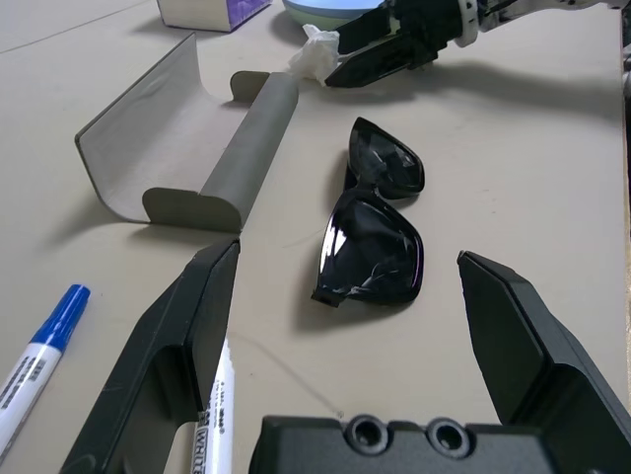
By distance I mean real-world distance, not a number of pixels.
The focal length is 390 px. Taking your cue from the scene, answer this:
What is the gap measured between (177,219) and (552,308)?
0.197 m

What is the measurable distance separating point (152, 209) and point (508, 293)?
19.1 centimetres

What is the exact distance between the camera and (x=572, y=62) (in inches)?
14.17

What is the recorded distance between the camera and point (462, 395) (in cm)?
15.1

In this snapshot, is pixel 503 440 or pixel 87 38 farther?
pixel 87 38

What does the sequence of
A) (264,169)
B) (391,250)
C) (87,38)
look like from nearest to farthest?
(391,250), (264,169), (87,38)

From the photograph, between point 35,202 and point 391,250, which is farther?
point 35,202

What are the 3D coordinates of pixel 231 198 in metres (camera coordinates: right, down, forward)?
(-0.042, -0.020, 0.207)

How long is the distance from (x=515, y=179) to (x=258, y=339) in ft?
0.612

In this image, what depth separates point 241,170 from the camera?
22.2 centimetres

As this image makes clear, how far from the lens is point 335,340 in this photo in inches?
6.70

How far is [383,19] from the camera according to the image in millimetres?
340

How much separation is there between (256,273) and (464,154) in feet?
0.544

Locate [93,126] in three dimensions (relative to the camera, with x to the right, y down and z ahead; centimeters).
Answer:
(-11.4, -5.7, 20.3)

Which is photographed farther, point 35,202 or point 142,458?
point 35,202

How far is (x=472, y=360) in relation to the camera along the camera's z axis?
16.1cm

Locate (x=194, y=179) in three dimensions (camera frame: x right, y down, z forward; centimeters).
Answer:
(-7.7, -3.8, 25.8)

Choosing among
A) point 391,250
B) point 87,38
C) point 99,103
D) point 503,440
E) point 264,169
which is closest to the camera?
point 503,440

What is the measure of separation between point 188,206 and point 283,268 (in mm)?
63

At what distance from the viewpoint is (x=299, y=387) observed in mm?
156

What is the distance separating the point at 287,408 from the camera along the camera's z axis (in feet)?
0.494

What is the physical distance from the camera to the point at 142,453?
0.227 feet

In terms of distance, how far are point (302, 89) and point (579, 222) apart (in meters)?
0.241
